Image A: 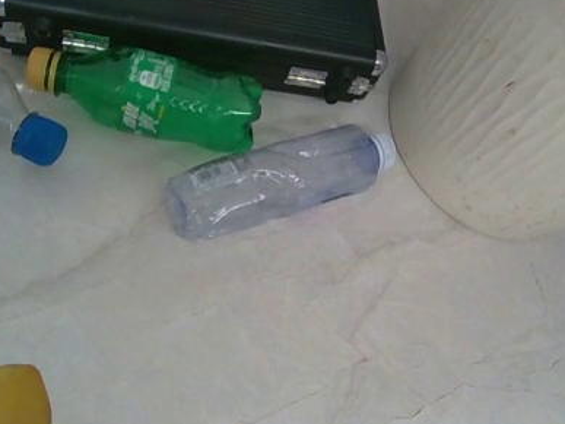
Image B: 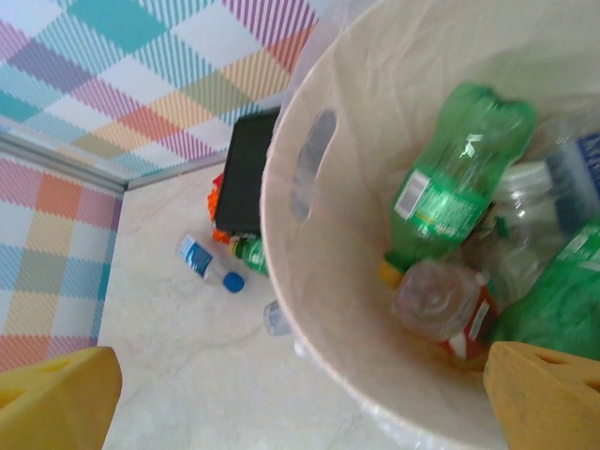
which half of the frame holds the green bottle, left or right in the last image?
Right.
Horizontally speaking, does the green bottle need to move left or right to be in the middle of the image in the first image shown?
Right.
